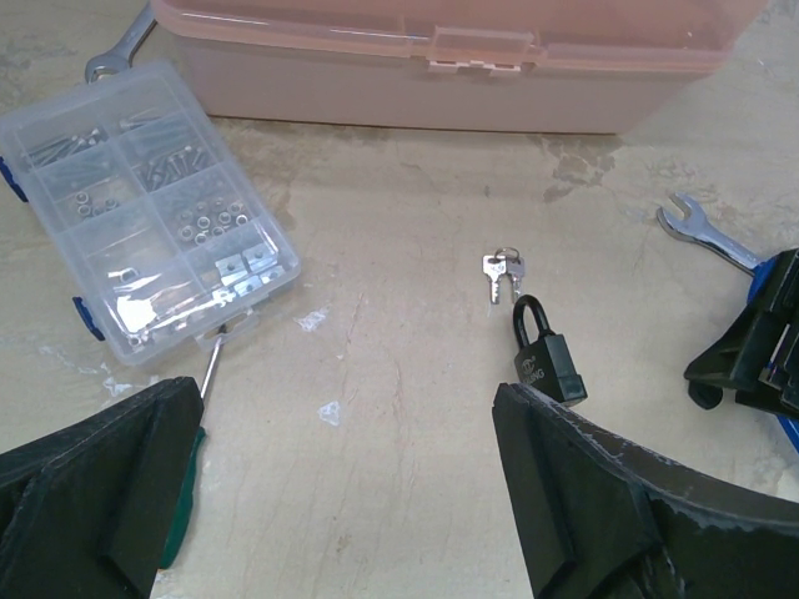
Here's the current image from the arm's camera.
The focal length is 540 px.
Only counting the approach direction, the black padlock is forward of the fingertip plane by 5.4 inches.
The lateral correction needed for the black padlock is to the right.
The distance separating the key near column 492, row 261 from the fingertips is 12.6 inches.
